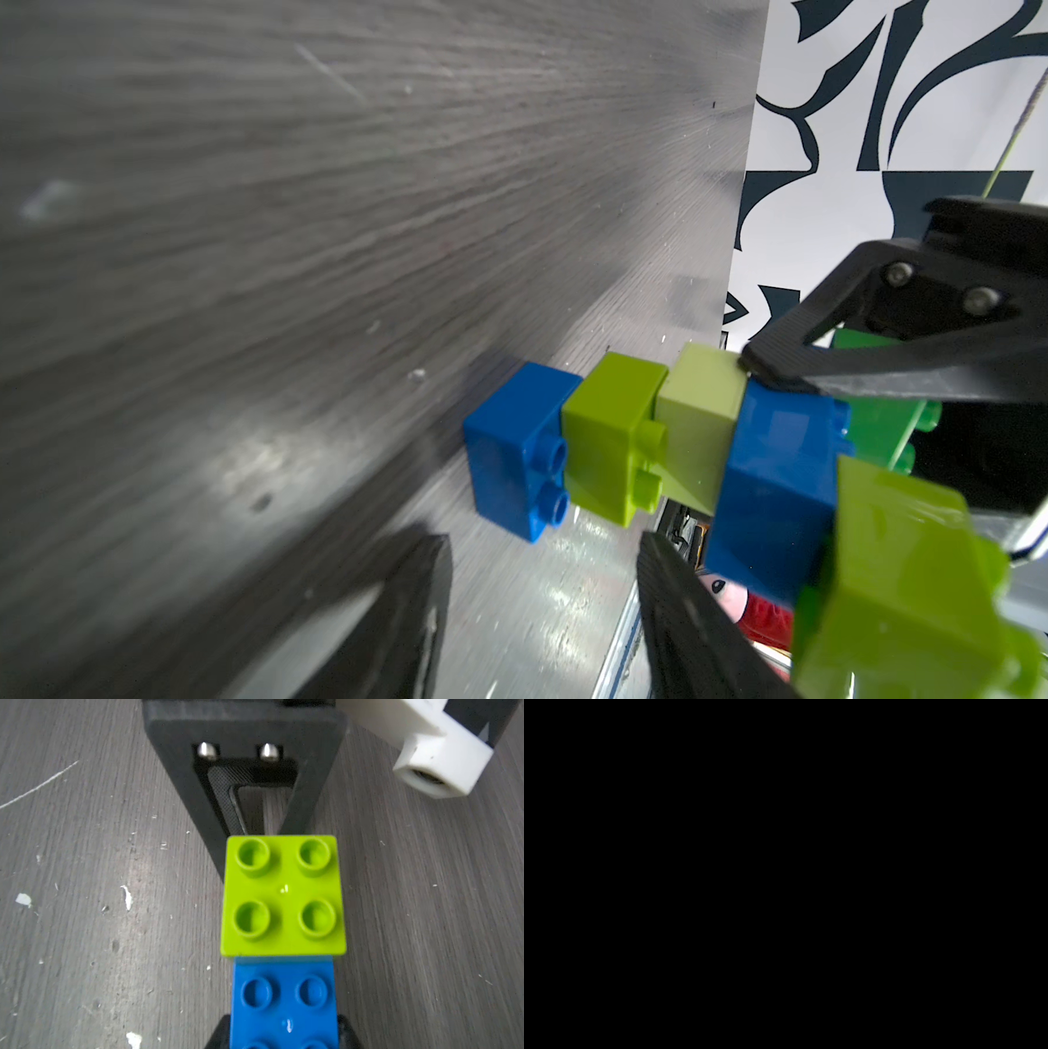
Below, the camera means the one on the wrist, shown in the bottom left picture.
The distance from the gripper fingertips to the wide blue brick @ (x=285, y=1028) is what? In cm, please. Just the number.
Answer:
2.3
